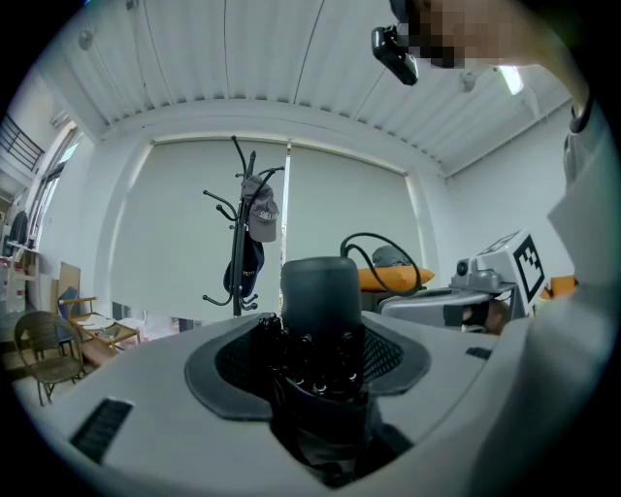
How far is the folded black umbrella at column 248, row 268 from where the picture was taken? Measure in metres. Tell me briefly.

It's about 0.580 meters away.

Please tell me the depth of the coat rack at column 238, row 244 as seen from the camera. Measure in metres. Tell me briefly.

Its depth is about 0.537 meters.

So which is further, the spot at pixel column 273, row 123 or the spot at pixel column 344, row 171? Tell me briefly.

The spot at pixel column 344, row 171.

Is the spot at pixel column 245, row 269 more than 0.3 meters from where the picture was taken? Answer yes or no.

yes

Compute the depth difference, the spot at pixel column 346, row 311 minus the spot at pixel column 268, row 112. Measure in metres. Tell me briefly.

-1.102 meters.

